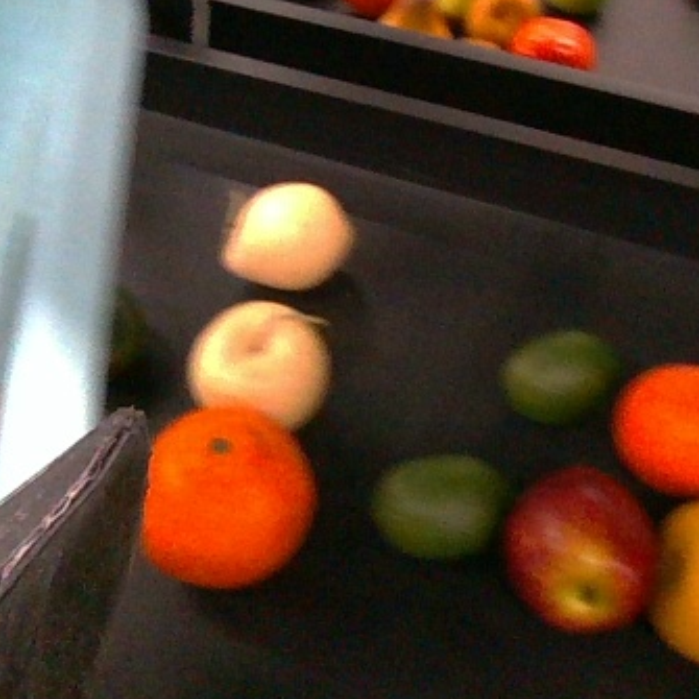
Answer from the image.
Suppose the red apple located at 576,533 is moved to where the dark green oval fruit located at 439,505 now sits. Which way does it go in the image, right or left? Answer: Left.
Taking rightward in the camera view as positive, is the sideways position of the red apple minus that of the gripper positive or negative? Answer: Positive.
